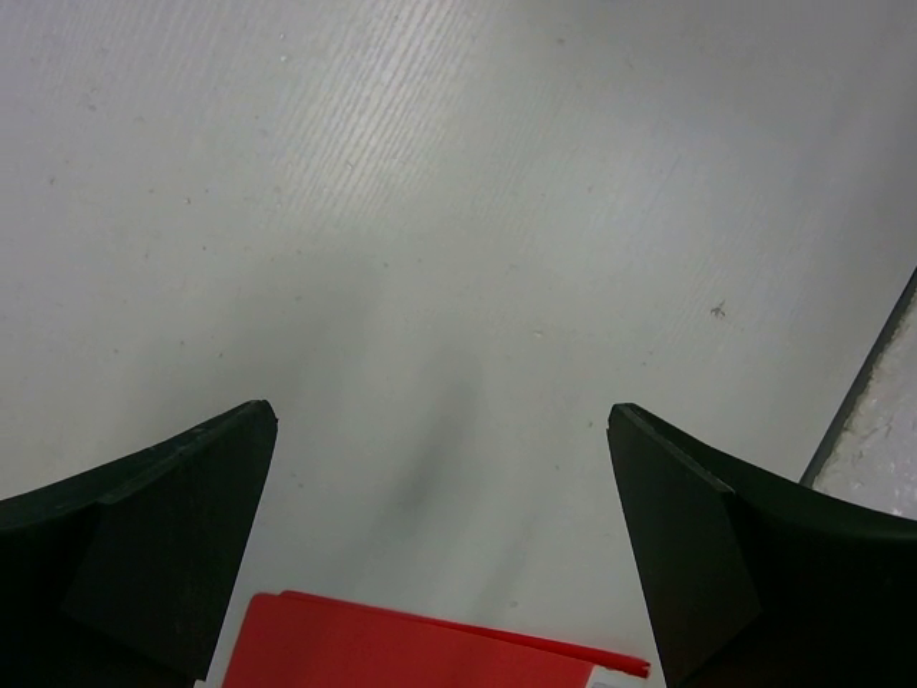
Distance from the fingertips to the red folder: twenty-one centimetres.
